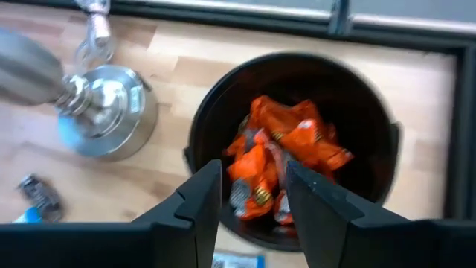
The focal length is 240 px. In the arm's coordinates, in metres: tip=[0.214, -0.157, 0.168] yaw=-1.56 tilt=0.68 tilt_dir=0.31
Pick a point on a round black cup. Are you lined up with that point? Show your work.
Round black cup: pixel (372, 127)
Going straight down, the gripper lands at: (277, 187)
Error right in the image ≈ 0.075 m
Error up in the image ≈ 0.042 m
Image right, in the arm's axes = (cos(yaw), sin(yaw)) = (cos(-1.56), sin(-1.56)) = (0.011, -1.000)
Image up, in the arm's axes = (-sin(yaw), cos(yaw)) = (1.000, 0.011)
Move = error right × image right + error up × image up = 0.075 × (0.011, -1.000) + 0.042 × (1.000, 0.011) = (0.043, -0.075) m
New position = tip + move = (0.214, -0.157) + (0.043, -0.075) = (0.257, -0.232) m
Distance to move = √(0.043² + (-0.075)²) = 0.086 m
Lined up (within 0.02 m)? 0.086 ≥ 0.02, so no
